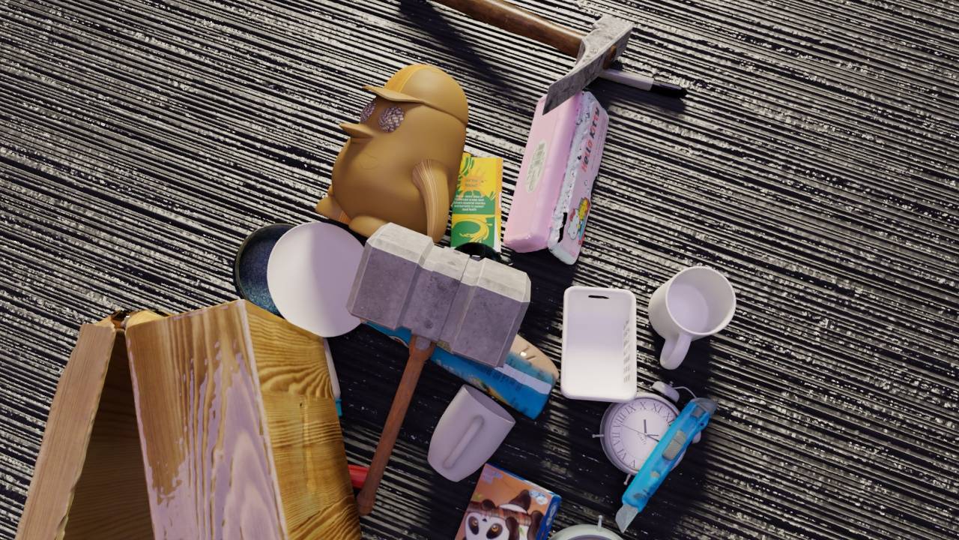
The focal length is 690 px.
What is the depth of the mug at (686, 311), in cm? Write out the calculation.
Opposite edges: (659, 361), (735, 295)
Real size across the line of sight ≈ 11.2 cm
Size in pixels = √((735 - 659)² + (361 - 295)²) = 101 px
Depth = focal length · real size / size in pixels = 690 · 11.2 / 101 = 76.5 cm
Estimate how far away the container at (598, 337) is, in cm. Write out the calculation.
Opposite edges: (598, 287), (598, 401)
Real size across the line of sight ≈ 12.7 cm
Size in pixels = 401 - 287 = 114 px
Depth = focal length · real size / size in pixels = 690 · 12.7 / 114 = 76.9 cm
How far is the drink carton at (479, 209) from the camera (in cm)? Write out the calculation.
Opposite edges: (478, 157), (476, 242)
Real size across the line of sight ≈ 10.3 cm
Size in pixels = √((478 - 476)² + (242 - 157)²) = 85 px
Depth = focal length · real size / size in pixels = 690 · 10.3 / 85 = 83.6 cm
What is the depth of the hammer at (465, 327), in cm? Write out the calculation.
Opposite edges: (458, 252), (360, 515)
Real size across the line of sight ≈ 29.2 cm
Size in pixels = √((458 - 360)² + (515 - 252)²) = 281 px
Depth = focal length · real size / size in pixels = 690 · 29.2 / 281 = 71.7 cm
